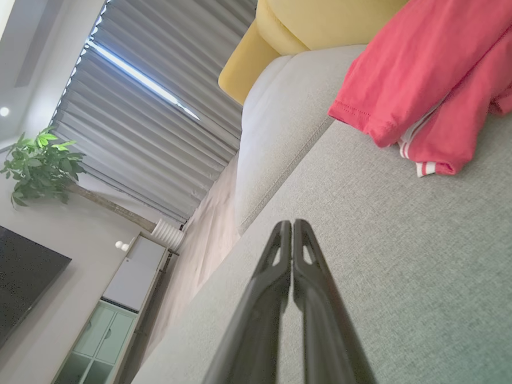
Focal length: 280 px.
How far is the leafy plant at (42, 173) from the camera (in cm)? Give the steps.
Physical span ≈ 66.9 cm
Edge pixels: (40, 132), (44, 197)
Span in the image = sqrt((44 - 40)^2 + (197 - 132)^2) = 65 px
Depth = focal length * physical span / span in the image = 280 * 66.9 / 65 = 288.2 cm
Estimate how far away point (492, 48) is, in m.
0.170
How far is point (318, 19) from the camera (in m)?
0.853
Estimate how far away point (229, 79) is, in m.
2.579
